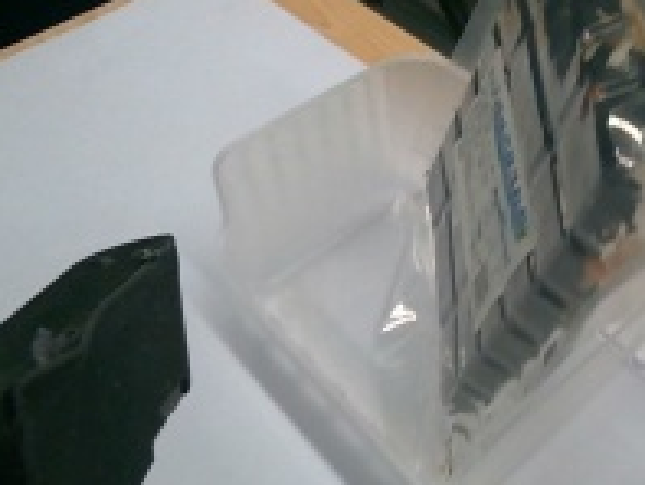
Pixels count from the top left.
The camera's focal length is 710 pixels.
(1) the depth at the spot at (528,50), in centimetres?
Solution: 23.8 centimetres
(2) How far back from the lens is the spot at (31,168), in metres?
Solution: 0.458 metres
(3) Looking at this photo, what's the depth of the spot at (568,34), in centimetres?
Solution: 20.5 centimetres
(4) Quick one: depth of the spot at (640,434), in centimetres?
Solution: 31.3 centimetres
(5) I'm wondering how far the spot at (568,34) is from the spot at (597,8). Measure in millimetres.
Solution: 12 millimetres
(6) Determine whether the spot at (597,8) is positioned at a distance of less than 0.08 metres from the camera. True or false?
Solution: false
